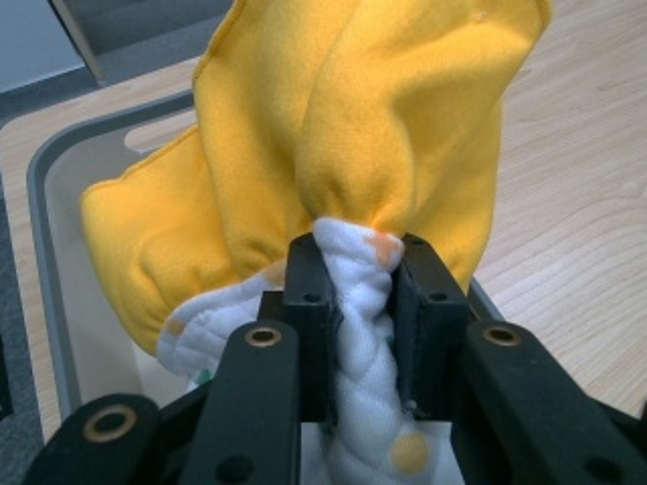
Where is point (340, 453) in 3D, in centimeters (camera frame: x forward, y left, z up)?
(8.5, -0.3, -4.1)

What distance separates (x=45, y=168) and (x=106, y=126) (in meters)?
0.046

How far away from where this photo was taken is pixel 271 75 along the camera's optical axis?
93 mm

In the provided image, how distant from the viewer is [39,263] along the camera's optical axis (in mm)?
220

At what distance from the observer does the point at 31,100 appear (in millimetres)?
1259

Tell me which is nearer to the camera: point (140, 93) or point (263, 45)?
point (263, 45)

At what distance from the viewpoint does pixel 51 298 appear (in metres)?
0.209

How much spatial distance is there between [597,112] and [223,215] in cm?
40.5

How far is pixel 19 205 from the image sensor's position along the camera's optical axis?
0.353 m

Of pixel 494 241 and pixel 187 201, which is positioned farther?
pixel 494 241

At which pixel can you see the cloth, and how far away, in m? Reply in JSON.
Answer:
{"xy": [356, 142], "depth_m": 0.083}

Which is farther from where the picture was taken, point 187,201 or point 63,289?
point 63,289

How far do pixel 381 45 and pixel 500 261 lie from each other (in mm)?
270

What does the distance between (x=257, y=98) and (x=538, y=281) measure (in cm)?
27.2

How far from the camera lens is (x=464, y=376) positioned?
75 millimetres

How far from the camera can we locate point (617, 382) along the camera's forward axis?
275 millimetres

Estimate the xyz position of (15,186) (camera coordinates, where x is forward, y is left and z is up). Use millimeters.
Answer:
(364, 263, 47)

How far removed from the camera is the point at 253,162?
0.121 metres
